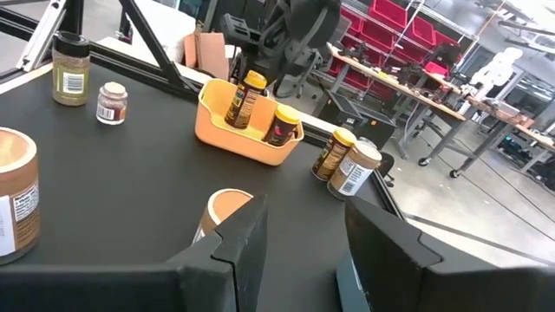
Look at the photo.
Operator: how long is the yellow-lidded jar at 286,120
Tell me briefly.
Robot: Maybe 81 millimeters.
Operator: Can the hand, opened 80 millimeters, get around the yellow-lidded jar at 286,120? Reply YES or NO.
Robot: YES
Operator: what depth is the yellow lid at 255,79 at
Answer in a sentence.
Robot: Its depth is about 500 millimeters.
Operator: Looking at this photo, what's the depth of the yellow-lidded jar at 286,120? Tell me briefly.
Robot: About 508 millimeters from the camera.
